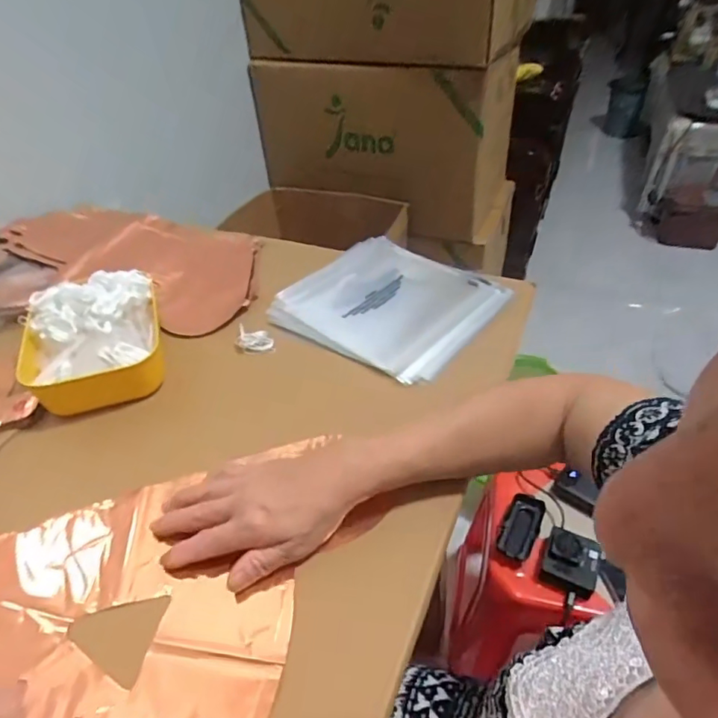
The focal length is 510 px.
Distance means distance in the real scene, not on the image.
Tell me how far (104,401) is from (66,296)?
0.126 metres

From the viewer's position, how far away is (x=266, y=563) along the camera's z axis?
1.285ft

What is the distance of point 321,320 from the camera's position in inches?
24.29

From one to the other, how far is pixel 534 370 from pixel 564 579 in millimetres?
757

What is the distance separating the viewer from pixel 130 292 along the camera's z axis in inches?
23.20

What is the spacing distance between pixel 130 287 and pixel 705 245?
2.499 metres

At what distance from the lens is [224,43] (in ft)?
3.817

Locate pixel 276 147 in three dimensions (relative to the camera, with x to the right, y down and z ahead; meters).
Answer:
(-0.234, -0.600, 1.444)

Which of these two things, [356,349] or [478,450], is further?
[356,349]

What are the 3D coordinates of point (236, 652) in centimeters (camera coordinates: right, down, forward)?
(-8.8, 21.0, 36.4)

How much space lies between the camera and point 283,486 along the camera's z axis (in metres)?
0.406

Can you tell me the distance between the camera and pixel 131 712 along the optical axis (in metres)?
0.339

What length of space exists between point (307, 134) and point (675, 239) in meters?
1.748

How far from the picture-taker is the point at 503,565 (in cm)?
74.6

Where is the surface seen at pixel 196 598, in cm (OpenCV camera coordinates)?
(-12.6, 18.7, 39.6)

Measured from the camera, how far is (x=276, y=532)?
0.393m

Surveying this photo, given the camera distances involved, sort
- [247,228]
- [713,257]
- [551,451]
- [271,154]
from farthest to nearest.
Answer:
[713,257], [247,228], [271,154], [551,451]

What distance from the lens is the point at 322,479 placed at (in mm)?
408

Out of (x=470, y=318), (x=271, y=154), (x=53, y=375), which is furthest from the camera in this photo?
(x=271, y=154)

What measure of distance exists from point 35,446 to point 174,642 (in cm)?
27.2

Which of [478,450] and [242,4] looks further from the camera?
[242,4]

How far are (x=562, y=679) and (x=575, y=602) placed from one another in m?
0.488

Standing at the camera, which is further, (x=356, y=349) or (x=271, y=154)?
(x=271, y=154)
